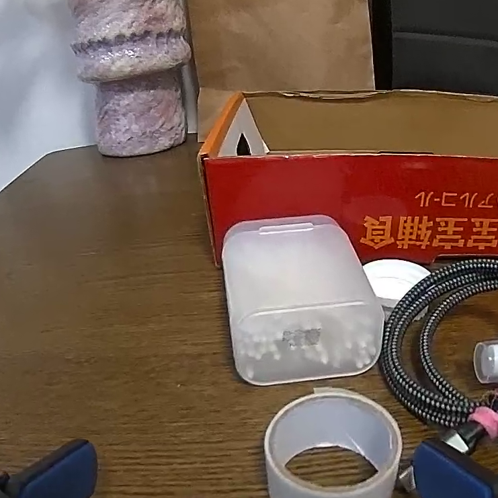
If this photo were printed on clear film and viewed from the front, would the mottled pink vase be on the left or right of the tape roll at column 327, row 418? left
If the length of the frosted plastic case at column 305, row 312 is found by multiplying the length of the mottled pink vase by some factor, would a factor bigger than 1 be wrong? yes
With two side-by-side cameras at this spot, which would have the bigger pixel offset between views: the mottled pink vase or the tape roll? the tape roll
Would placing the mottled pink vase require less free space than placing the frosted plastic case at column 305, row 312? no
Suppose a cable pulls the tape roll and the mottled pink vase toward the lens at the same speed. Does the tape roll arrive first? yes
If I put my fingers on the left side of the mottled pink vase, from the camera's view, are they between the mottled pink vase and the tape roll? no
